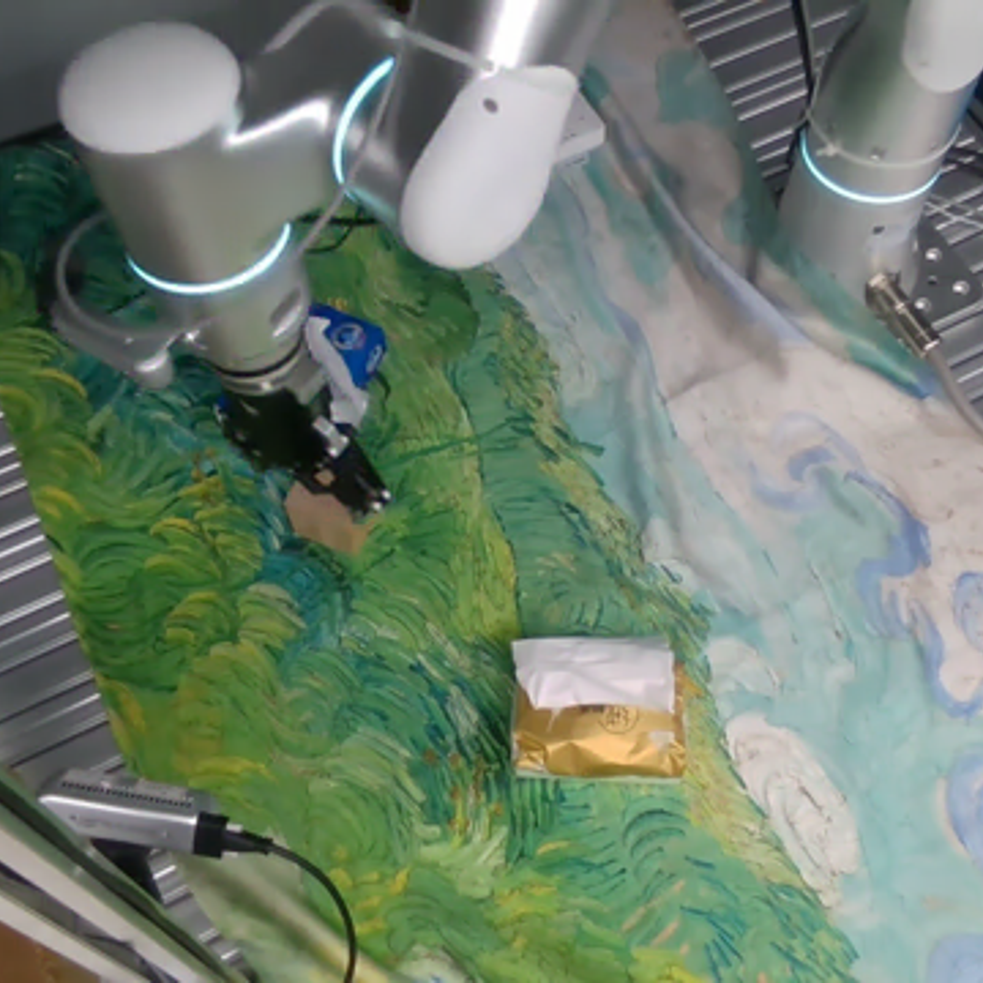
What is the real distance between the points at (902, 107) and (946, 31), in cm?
8.8
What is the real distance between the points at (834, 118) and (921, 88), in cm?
8.6
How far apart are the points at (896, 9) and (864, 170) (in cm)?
16.4
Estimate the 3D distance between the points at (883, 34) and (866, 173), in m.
0.14
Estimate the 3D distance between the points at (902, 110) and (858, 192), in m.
0.10
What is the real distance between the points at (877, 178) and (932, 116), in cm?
7.5
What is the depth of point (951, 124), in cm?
101.9
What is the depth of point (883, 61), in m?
0.96
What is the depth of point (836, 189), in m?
1.08
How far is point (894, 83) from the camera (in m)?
0.97
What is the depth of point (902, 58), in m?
0.94
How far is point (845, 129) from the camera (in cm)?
103.2
